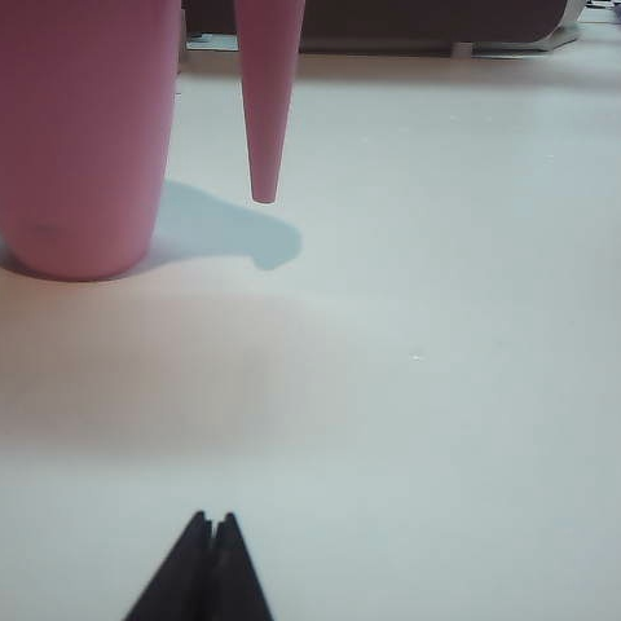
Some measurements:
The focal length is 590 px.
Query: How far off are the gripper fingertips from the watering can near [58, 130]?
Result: around 8.3 inches
